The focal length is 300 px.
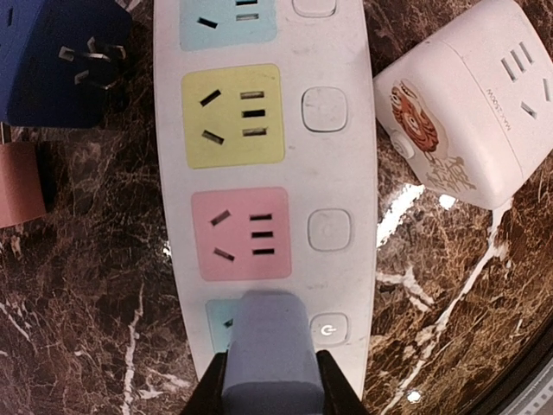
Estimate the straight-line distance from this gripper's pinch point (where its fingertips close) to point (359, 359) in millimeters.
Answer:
43

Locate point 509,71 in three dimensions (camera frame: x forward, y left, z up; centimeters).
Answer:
(6.2, -7.3, 4.1)

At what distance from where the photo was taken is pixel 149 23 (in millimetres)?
116

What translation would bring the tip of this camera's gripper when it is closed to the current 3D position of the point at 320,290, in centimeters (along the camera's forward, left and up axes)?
(1.4, -1.7, 2.3)

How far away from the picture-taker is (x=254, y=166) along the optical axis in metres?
0.098

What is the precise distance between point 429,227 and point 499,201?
6.0cm

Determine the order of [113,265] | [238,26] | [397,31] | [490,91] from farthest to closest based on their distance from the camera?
[113,265], [397,31], [238,26], [490,91]

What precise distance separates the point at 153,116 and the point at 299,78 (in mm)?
72

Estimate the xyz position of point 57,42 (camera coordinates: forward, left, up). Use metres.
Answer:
(0.076, 0.076, 0.060)

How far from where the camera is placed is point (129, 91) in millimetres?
123

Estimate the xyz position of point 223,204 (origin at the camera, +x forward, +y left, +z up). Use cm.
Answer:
(10.1, 1.6, 0.1)

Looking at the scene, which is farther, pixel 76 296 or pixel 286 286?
pixel 76 296

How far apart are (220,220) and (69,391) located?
0.210 metres

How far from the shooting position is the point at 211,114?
0.094 m

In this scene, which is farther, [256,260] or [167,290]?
[167,290]

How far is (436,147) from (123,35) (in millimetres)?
141

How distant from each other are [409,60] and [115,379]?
9.08 inches

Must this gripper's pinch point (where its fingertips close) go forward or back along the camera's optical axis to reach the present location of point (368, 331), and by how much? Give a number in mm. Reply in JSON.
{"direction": "forward", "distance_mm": 18}

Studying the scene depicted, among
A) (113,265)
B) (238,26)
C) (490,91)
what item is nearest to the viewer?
(490,91)

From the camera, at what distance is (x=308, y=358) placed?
0.245ft

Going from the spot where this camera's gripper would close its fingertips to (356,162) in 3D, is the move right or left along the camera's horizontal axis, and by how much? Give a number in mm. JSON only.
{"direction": "right", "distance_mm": 27}

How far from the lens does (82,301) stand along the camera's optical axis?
0.147m

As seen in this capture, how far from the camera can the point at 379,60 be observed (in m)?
0.117

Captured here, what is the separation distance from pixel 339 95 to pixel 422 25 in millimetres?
74

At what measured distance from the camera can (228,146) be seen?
96 millimetres

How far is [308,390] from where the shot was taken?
6.4 centimetres

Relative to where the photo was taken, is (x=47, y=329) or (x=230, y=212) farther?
(x=47, y=329)
